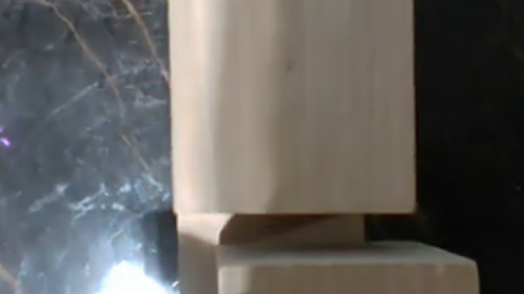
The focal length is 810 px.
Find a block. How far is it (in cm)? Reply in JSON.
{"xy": [294, 109], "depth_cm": 19.4}
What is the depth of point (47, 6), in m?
0.313
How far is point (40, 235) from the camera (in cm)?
31.1
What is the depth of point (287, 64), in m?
0.194
